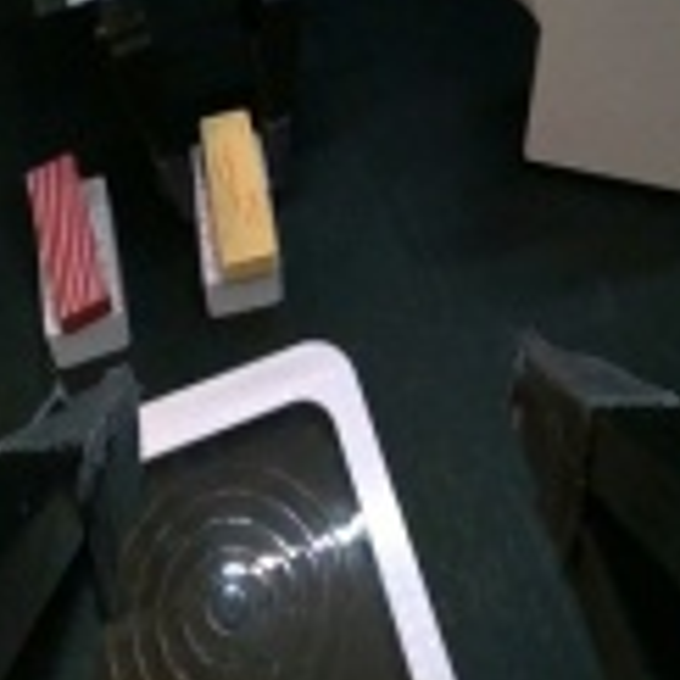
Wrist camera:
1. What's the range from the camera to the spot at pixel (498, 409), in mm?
404
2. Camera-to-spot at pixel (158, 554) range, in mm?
366
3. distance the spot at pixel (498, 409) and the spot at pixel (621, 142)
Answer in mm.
131
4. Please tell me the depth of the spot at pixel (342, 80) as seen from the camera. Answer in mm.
514
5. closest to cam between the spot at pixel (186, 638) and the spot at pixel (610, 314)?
spot at pixel (186, 638)
